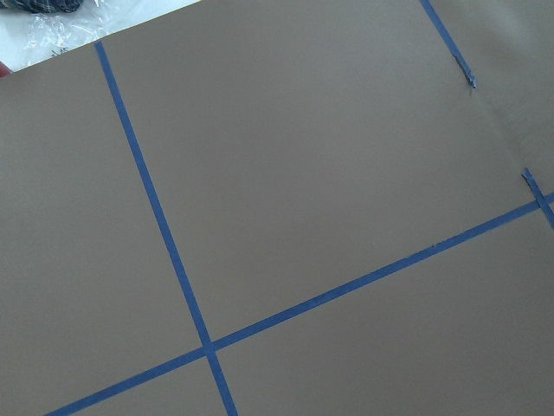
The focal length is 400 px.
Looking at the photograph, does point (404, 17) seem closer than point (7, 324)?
No

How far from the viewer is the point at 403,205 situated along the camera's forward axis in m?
0.451

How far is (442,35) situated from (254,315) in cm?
40.4

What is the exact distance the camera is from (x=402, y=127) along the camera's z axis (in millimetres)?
471

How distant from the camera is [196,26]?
0.505 m

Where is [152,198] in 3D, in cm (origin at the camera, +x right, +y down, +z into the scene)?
(-14.2, -1.4, 45.9)

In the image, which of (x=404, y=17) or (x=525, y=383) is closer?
(x=525, y=383)

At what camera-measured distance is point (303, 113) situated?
477 mm

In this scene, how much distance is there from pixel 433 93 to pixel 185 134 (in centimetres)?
29.8

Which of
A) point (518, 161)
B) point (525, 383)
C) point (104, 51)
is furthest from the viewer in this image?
point (104, 51)

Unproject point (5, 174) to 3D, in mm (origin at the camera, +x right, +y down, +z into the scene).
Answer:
(-318, -42, 469)

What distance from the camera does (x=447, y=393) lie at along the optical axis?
0.409m

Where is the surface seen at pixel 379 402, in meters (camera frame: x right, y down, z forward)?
(0.104, 0.195, 0.409)

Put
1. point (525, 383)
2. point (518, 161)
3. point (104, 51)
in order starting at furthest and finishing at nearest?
point (104, 51)
point (518, 161)
point (525, 383)

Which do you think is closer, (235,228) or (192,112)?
(235,228)

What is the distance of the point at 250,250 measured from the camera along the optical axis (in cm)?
44.4

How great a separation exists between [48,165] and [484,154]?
1.656 ft

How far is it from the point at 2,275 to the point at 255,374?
30.0 centimetres

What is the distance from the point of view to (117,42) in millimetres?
503

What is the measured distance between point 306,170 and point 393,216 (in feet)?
0.360

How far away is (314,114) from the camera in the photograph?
47.7cm

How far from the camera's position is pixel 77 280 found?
440 mm

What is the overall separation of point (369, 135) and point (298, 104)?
92 mm
